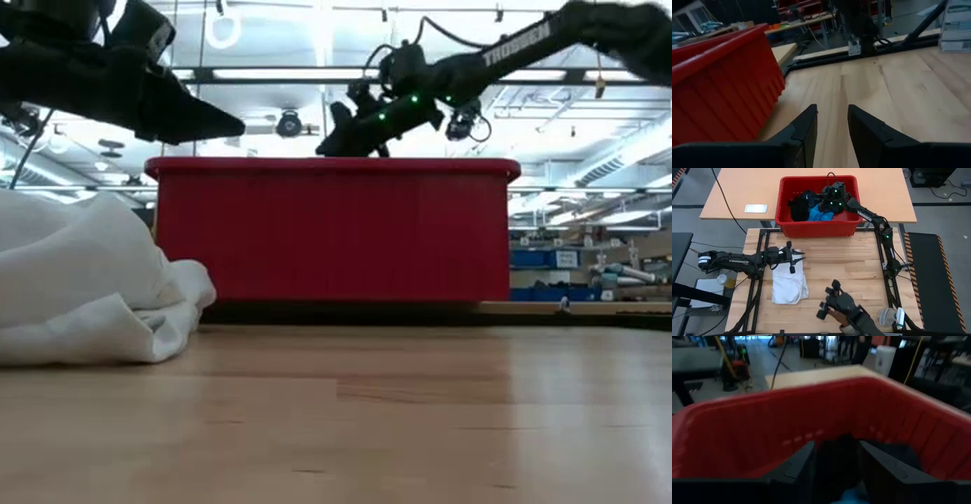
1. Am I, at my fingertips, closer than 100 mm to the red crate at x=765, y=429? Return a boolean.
false
